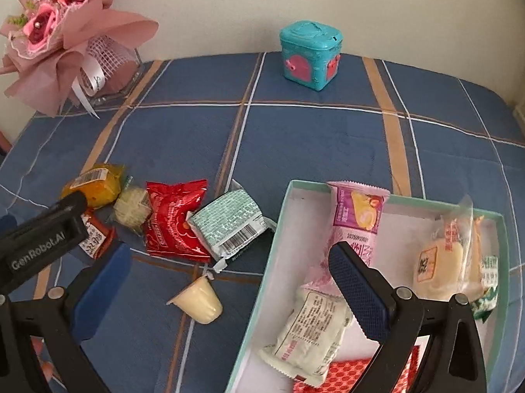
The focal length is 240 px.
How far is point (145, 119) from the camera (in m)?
0.366
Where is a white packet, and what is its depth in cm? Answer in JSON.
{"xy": [308, 342], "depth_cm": 14.7}
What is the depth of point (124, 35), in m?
0.276
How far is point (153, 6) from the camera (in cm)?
37.8
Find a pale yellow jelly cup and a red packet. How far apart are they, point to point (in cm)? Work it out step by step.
Pale yellow jelly cup: pixel (196, 300), depth ≈ 17.6 cm
Red packet: pixel (168, 231), depth ≈ 20.4 cm
Difference across the image ≈ 5.9 cm
Depth difference = 20.4 - 17.6 = 2.8 cm
Total distance = sqrt(difference across the image^2 + depth difference^2) = sqrt(5.9^2 + 2.8^2) = 6.5 cm
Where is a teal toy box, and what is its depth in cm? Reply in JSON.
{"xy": [310, 44], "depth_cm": 27.4}
